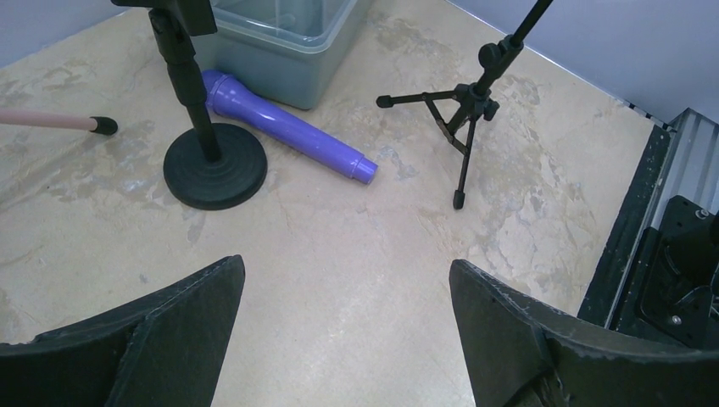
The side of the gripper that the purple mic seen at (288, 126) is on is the left.
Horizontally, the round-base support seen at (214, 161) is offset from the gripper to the left.
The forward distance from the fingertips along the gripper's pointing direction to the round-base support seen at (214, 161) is 22 cm.
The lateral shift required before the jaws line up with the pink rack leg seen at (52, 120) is 29 cm left.
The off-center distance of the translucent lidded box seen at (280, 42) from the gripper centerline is 8 cm left.
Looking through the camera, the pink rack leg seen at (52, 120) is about 34 cm away.
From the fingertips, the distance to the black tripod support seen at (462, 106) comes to 32 cm.
